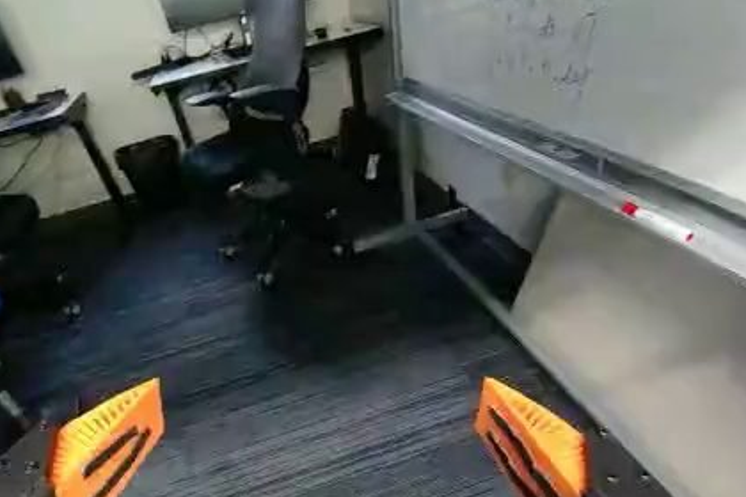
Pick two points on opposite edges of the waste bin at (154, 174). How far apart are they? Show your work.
Actual size: about 43.6 cm
Edges: (144, 140), (165, 210)
Apparent size = sqrt((165 - 144)^2 + (210 - 140)^2) = 73 px
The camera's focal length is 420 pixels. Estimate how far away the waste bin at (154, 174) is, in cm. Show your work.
Depth = focal length * actual size / apparent size = 420 * 43.6 / 73 = 250.8 cm
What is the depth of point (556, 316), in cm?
119.5
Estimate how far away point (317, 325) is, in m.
1.618
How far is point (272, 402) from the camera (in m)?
1.373
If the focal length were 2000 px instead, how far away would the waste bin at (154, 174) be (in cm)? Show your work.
Depth = focal length * actual size / apparent size = 2000 * 43.6 / 73 = 1194.5 cm
